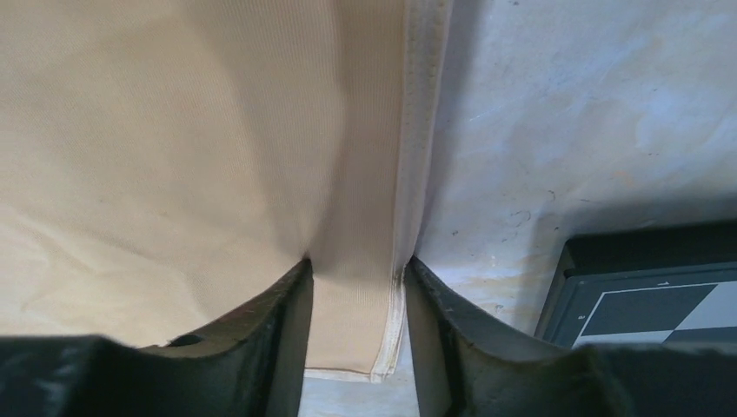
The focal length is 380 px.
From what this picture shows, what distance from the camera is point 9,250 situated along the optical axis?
5.36 inches

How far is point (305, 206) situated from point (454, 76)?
2.35 inches

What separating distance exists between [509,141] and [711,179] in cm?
6.8

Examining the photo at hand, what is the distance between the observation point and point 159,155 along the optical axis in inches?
4.06

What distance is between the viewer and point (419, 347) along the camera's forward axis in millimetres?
101

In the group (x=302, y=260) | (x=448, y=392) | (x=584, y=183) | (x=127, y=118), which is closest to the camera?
(x=448, y=392)

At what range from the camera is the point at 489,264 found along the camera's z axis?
0.15 meters

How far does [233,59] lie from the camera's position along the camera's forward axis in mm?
83

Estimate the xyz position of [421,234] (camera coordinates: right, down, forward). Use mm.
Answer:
(18, 8, 132)

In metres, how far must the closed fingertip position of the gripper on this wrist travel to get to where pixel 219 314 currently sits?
0.08

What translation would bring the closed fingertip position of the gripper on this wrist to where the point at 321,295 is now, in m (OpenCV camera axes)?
(-0.017, 0.016, 0.013)

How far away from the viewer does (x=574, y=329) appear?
14.6 cm

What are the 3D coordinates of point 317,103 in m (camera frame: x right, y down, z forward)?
(-0.013, -0.026, 0.092)

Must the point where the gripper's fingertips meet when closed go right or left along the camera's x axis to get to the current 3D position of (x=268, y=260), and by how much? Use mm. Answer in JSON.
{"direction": "left", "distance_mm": 34}

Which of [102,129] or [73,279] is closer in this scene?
[102,129]

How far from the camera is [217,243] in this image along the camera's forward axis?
134 millimetres

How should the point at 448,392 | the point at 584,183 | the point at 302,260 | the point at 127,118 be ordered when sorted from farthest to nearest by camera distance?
the point at 302,260
the point at 584,183
the point at 127,118
the point at 448,392

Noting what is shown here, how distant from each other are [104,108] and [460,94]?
3.44 inches

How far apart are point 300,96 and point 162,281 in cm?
10.9

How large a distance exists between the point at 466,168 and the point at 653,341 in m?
0.12

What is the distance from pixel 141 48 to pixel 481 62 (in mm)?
75

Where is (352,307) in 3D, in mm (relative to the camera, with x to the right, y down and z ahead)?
(-7, 43, 169)

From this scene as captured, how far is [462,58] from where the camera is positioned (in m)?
0.08

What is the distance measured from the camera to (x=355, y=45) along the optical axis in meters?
0.08

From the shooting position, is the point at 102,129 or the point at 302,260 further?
the point at 302,260

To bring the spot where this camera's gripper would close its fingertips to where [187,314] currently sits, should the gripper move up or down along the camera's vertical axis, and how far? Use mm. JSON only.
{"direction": "down", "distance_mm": 28}
